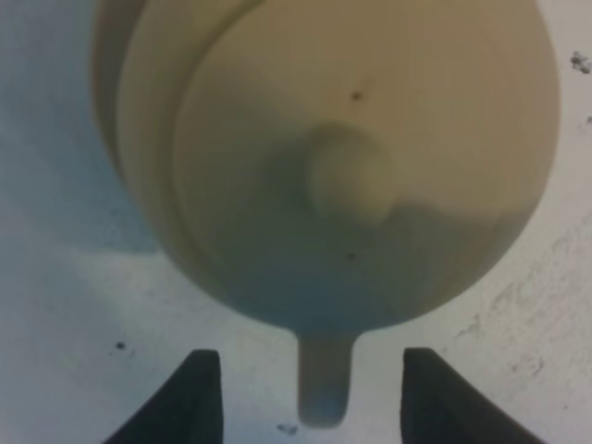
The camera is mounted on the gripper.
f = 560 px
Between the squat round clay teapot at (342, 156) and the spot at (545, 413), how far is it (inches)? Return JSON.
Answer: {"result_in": 6.7}
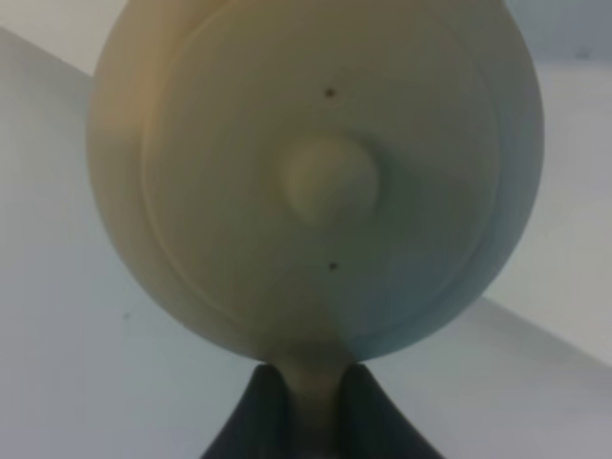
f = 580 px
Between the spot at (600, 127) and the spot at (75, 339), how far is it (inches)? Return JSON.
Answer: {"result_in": 11.6}
